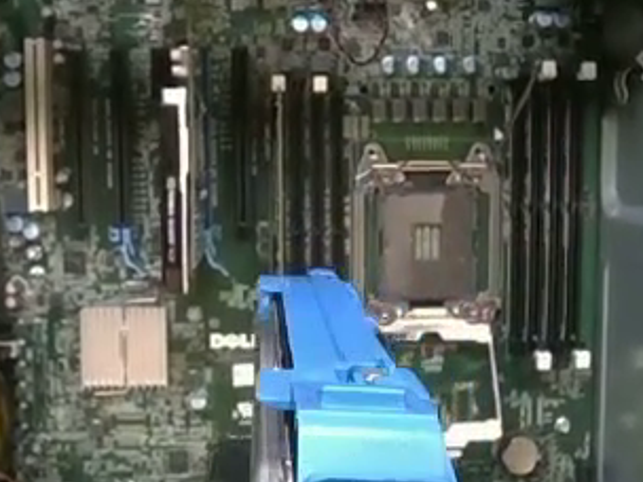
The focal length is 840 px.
Along the viewing direction, how far away is the spot at pixel (483,453)? (Unit: centimetres) -> 44.8 centimetres
The motherboard at (282,195) is how far from the camera? (Unit: centimetres) -> 42.2 centimetres
i need the depth for the spot at pixel (89,64)
(Unit: centimetres) -> 40.9 centimetres
The spot at pixel (550,24) is how far from the camera? (Unit: centimetres) -> 42.6 centimetres
Find the distance between the spot at pixel (424,288) and the camera. (Unit: centimetres) -> 43.6 centimetres
